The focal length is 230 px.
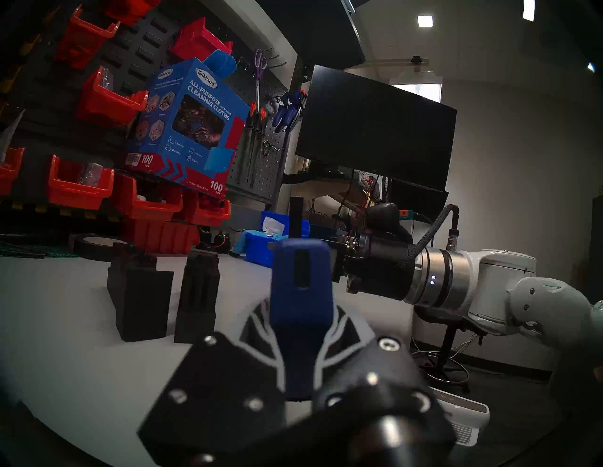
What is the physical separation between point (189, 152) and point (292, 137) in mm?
845

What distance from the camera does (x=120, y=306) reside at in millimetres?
163

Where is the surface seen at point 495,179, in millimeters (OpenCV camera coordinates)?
(1973, -564, 2061)

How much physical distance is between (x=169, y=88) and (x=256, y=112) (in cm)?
44.9

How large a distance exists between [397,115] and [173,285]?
914mm

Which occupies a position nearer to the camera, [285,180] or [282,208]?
[285,180]

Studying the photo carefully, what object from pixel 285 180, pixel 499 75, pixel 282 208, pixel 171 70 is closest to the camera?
pixel 171 70

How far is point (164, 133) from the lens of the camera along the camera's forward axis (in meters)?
0.374

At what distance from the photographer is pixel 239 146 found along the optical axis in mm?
795

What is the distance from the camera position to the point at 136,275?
0.158 metres

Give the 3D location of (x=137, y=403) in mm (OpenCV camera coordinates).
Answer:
(-91, 94, 103)

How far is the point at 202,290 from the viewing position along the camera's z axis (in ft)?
0.627

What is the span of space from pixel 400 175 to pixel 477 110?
7.675 ft

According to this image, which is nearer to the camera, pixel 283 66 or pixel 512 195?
pixel 283 66

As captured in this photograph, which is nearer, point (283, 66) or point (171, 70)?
point (171, 70)

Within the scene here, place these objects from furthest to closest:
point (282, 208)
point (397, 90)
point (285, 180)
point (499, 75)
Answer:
1. point (499, 75)
2. point (282, 208)
3. point (285, 180)
4. point (397, 90)

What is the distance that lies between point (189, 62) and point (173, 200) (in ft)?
0.894

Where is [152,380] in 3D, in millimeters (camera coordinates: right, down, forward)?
(-94, 92, 126)

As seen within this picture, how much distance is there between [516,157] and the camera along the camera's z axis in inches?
77.02

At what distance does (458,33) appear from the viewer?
164.9cm

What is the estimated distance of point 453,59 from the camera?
200.5cm

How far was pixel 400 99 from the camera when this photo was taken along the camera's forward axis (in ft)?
2.676

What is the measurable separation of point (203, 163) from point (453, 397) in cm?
118.8
